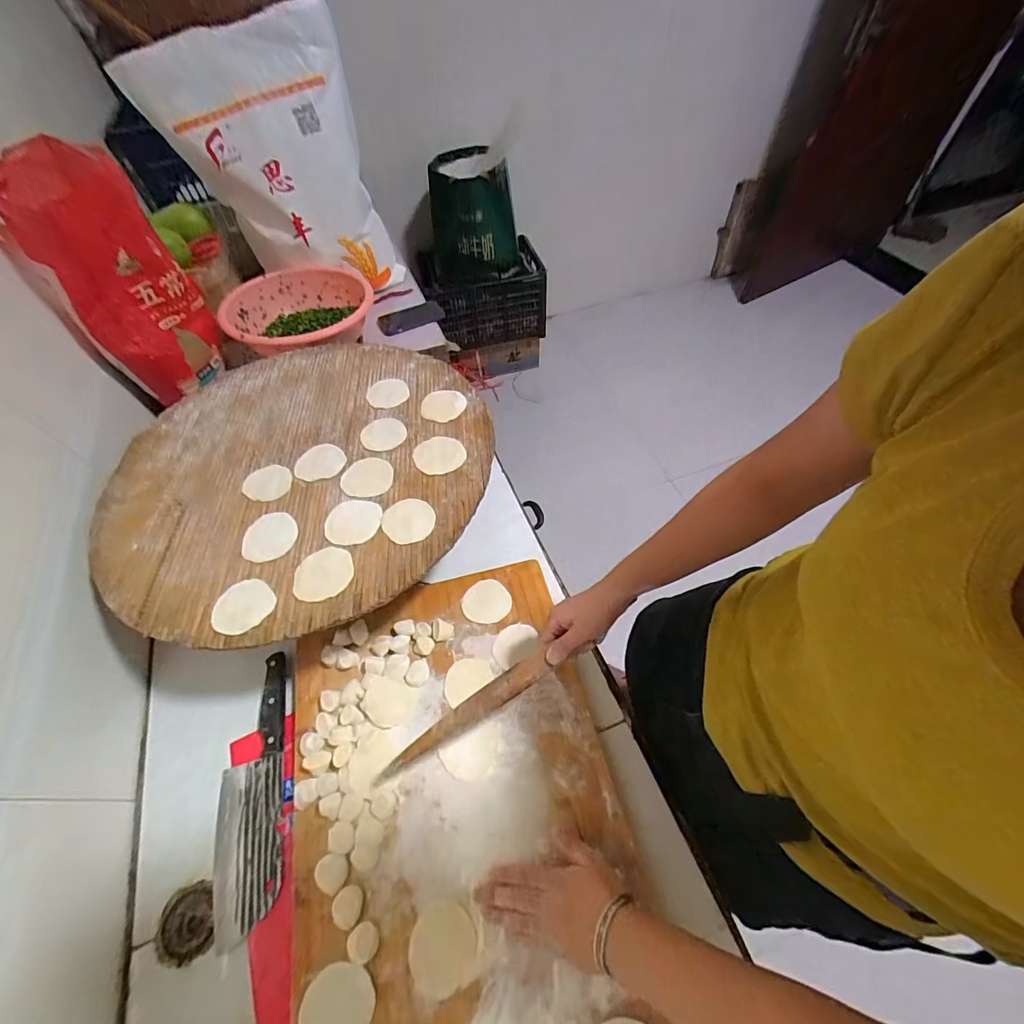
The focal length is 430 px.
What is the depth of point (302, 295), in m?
0.868
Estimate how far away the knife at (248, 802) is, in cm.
53.4
